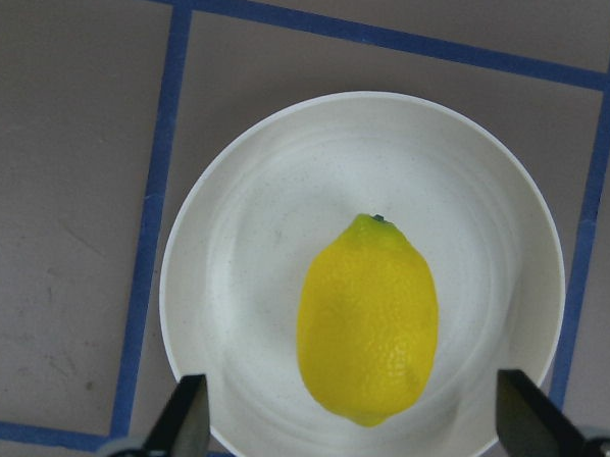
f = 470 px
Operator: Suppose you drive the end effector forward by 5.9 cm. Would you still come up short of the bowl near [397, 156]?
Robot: yes
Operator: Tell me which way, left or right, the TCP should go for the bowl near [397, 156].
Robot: Right for the bowl near [397, 156].
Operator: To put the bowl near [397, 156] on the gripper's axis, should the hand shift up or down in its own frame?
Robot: It's up in the gripper's frame.
